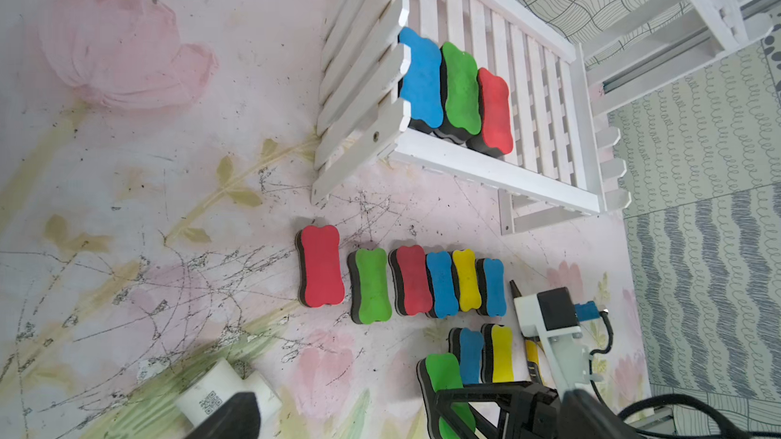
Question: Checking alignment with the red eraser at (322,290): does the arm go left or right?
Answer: I'd say left.

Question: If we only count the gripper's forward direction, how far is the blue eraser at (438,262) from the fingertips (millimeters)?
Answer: It's 258 mm.

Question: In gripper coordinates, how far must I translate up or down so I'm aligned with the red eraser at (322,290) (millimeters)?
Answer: The TCP, moving up or down in the gripper's own frame to center on the red eraser at (322,290), needs to go 92 mm down.

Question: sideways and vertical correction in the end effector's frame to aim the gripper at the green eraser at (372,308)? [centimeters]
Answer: It's 3.7 cm to the left and 12.2 cm down in the gripper's frame.

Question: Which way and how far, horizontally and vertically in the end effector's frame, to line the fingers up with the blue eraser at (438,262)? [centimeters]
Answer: To center the blue eraser at (438,262) on the tool axis, the gripper moves 3.5 cm to the right and 11.6 cm down.

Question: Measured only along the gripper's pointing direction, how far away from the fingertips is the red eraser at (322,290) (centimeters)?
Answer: Approximately 17.6 cm.

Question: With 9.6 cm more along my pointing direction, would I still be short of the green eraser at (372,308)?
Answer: yes

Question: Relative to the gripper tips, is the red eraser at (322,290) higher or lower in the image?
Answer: The red eraser at (322,290) is higher in the image.

